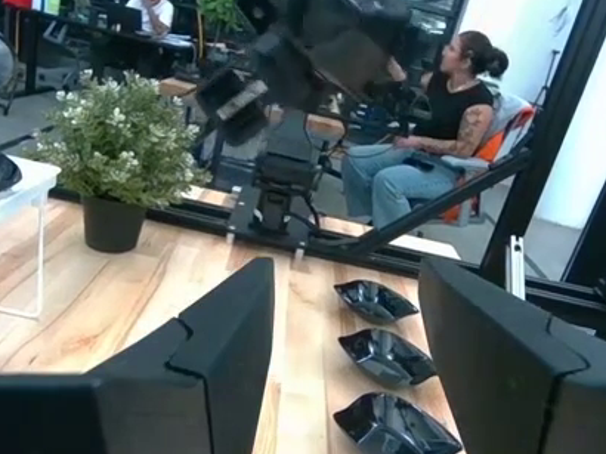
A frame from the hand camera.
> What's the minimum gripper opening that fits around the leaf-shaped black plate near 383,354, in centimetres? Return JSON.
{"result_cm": 8.3}
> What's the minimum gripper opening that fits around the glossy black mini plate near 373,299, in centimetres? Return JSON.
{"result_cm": 5.1}
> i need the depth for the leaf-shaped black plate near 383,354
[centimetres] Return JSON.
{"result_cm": 51.3}
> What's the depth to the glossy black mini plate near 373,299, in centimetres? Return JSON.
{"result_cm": 60.8}
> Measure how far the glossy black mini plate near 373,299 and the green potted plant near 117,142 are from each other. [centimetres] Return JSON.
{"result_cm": 35.8}
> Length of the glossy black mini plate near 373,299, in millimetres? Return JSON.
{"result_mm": 93}
